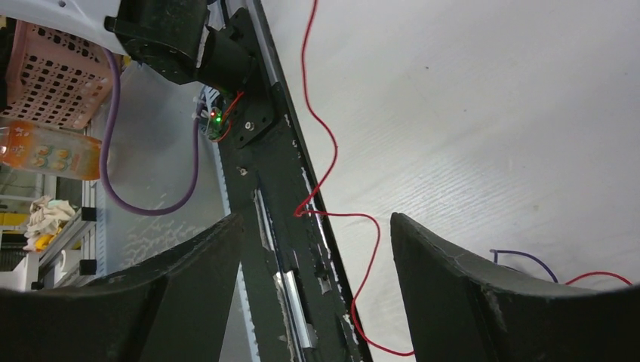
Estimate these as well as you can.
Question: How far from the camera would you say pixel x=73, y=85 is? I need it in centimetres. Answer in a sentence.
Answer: From the lens, pixel x=73, y=85 is about 66.3 centimeters away.

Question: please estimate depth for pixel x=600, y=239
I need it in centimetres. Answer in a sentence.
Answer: Pixel x=600, y=239 is at a depth of 18.3 centimeters.

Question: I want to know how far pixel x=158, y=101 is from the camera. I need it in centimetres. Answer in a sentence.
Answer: Looking through the camera, pixel x=158, y=101 is about 56.6 centimeters away.

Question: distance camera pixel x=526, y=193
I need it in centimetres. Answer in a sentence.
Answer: Measured from the camera, pixel x=526, y=193 is 20.9 centimeters away.

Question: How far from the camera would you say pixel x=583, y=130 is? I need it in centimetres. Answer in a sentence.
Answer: The camera sees pixel x=583, y=130 at a depth of 19.6 centimeters.

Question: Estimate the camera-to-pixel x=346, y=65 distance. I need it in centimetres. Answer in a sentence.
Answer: In this image, the depth of pixel x=346, y=65 is roughly 32.0 centimeters.

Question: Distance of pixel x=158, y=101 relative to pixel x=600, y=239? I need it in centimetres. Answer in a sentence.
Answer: From pixel x=600, y=239 to pixel x=158, y=101 it is 60.7 centimeters.

